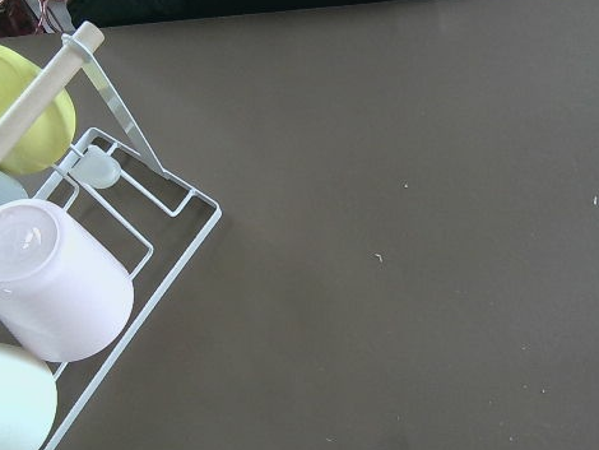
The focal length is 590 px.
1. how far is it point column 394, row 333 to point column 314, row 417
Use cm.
about 8.5 cm
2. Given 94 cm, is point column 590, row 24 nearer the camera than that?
yes
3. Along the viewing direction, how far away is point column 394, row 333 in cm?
about 44.0 cm
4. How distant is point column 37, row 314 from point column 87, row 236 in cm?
about 4.9 cm
